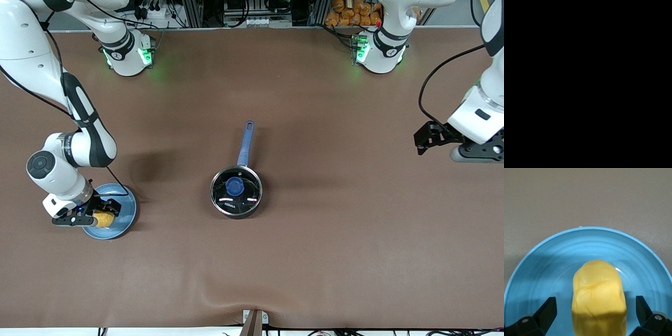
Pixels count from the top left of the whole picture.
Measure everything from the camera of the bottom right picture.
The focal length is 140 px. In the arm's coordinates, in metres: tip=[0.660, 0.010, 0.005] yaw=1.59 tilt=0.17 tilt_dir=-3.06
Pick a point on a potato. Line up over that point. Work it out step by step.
Potato: pixel (599, 297)
Spot straight below the gripper: (596, 301)
Gap right in the picture ≈ 0.005 m
Gap up in the picture ≈ 0.019 m
Picture right, in the arm's axes = (cos(yaw), sin(yaw)) = (cos(1.59), sin(1.59)) = (-0.019, 1.000)
Picture up, in the arm's axes = (-sin(yaw), cos(yaw)) = (-1.000, -0.019)
Move = gap right × picture right + gap up × picture up = 0.005 × (-0.019, 1.000) + 0.019 × (-1.000, -0.019) = (-0.019, 0.005) m
Target = tip + move = (0.660, 0.010) + (-0.019, 0.005) = (0.641, 0.015) m
Length of the move = √((-0.019)² + 0.005²) = 0.01965 m
Lined up to begin with (within 0.02 m)? 0.01965 < 0.02, so yes
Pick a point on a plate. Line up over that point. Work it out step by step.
Plate: pixel (545, 262)
Spot straight below the gripper: (596, 301)
Gap right in the picture ≈ -0.059 m
Gap up in the picture ≈ 0.048 m
Picture right, in the arm's axes = (cos(yaw), sin(yaw)) = (cos(1.59), sin(1.59)) = (-0.019, 1.000)
Picture up, in the arm's axes = (-sin(yaw), cos(yaw)) = (-1.000, -0.019)
Move = gap right × picture right + gap up × picture up = -0.059 × (-0.019, 1.000) + 0.048 × (-1.000, -0.019) = (-0.047, -0.060) m
Target = tip + move = (0.660, 0.010) + (-0.047, -0.060) = (0.613, -0.050) m
Length of the move = √((-0.047)² + (-0.060)²) = 0.076 m
Lined up to begin with (within 0.02 m)? 0.076 ≥ 0.02, so no
